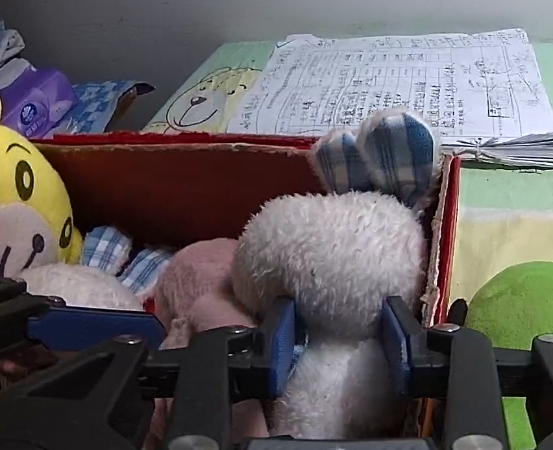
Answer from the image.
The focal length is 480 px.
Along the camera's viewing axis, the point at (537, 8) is 44 centimetres out.
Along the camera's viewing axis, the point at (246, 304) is 17 centimetres out.
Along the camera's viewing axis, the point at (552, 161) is 34 centimetres out.
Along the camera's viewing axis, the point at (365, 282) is 14 centimetres out.
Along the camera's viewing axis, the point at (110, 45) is 70 centimetres out.
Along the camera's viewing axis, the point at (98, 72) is 76 centimetres out.
